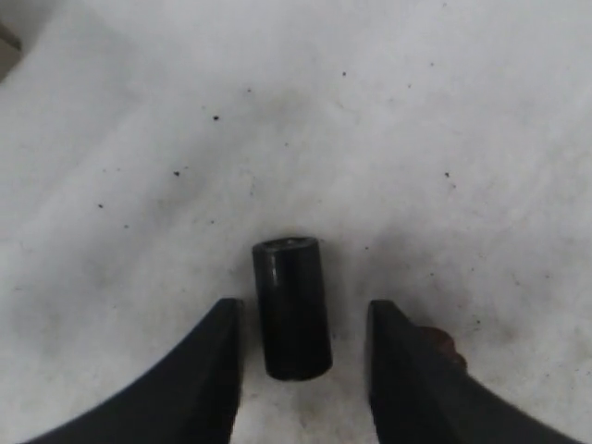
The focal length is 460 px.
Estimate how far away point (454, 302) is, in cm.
14.2
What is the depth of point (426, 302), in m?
0.140
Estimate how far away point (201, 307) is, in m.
0.131
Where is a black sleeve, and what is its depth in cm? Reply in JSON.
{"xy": [291, 278], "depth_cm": 12.0}
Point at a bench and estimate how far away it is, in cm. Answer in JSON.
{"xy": [416, 111], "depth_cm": 13.7}
